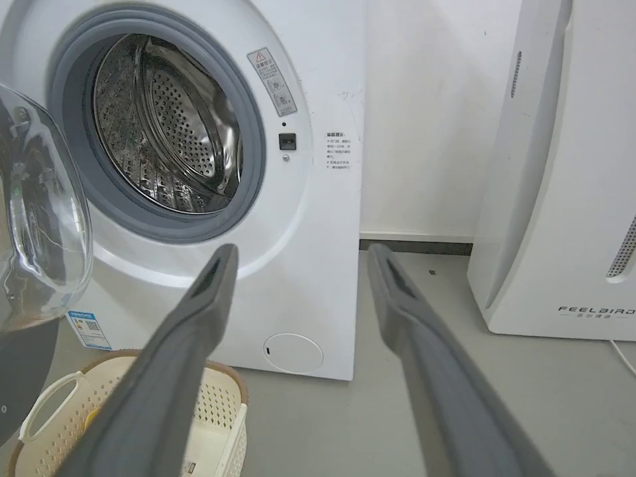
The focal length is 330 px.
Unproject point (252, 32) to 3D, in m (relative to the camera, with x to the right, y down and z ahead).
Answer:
(-0.075, -0.239, 0.367)

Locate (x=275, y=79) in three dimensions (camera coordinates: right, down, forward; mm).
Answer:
(-51, -194, 391)

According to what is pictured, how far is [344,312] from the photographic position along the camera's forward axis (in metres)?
0.543

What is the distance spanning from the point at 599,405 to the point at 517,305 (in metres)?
0.215

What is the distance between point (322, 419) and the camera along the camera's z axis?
0.598 metres

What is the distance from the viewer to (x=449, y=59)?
2.560 feet

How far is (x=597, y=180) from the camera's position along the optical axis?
53.1cm

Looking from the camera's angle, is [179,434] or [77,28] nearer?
[179,434]

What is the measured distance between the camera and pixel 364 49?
0.350 meters

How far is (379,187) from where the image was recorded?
0.959 metres

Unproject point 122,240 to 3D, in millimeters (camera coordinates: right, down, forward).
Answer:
(-345, 4, 551)

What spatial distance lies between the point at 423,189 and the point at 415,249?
20.0cm

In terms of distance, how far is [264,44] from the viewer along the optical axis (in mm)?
374

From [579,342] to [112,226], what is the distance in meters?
0.976

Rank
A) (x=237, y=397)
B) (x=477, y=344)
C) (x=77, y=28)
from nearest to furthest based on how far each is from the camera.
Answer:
1. (x=77, y=28)
2. (x=237, y=397)
3. (x=477, y=344)

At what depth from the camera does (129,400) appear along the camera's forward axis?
2.30 inches

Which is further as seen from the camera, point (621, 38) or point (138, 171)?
point (138, 171)

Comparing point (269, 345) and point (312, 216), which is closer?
point (312, 216)

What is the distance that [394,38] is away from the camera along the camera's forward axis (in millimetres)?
772

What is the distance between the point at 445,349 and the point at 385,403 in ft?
2.060

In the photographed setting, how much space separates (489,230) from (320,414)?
53.0 cm

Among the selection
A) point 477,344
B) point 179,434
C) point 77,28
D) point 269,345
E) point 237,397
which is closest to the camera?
point 179,434

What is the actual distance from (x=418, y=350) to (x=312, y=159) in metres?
0.377
